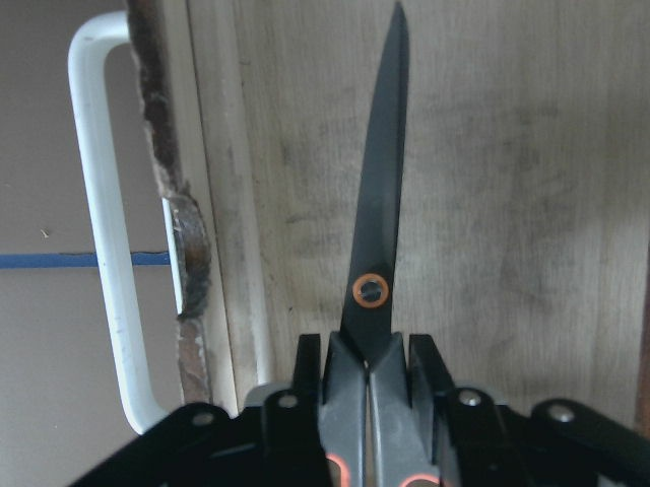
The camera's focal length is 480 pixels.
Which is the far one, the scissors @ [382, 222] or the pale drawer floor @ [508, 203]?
I'd go with the pale drawer floor.
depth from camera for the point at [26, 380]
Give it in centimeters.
34.1cm or so.
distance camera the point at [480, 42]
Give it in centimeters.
The depth is 20.2cm.
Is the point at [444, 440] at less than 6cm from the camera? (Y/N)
N
